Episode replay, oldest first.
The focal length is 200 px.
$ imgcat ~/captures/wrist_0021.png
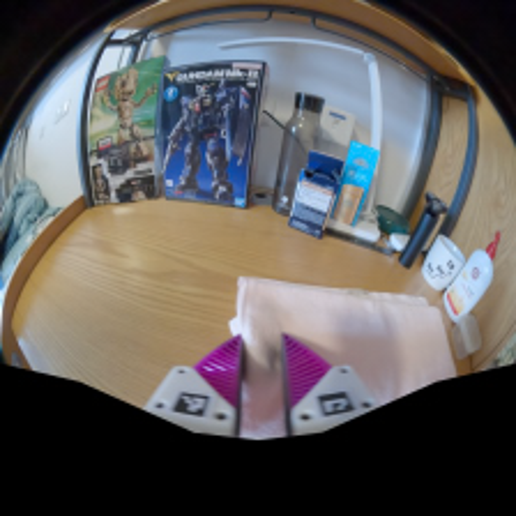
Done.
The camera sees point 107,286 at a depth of 22.1 cm.
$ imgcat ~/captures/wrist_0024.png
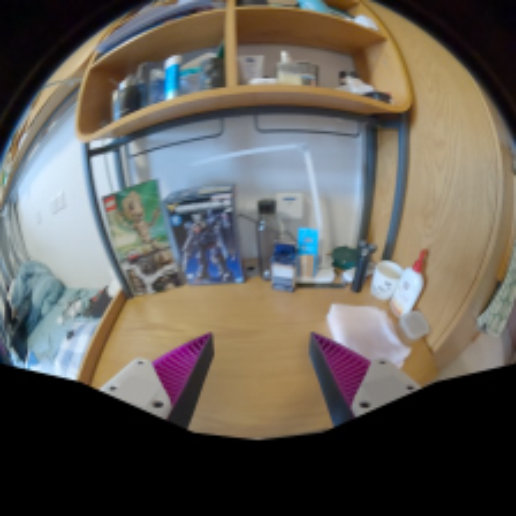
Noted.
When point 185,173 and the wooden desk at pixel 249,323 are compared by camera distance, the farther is point 185,173.
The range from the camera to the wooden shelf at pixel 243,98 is 32.3 cm.
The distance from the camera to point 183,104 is 30.2 cm.
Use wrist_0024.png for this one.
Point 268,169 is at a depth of 63.0 cm.
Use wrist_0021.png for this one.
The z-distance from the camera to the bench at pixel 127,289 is 22.5 cm.
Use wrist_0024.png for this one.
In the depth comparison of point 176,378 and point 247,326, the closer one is point 176,378.
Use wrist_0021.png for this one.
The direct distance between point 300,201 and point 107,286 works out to 33.8 cm.
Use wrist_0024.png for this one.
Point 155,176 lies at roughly 61.5 cm from the camera.
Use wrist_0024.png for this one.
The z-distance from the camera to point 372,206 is 64.9 cm.
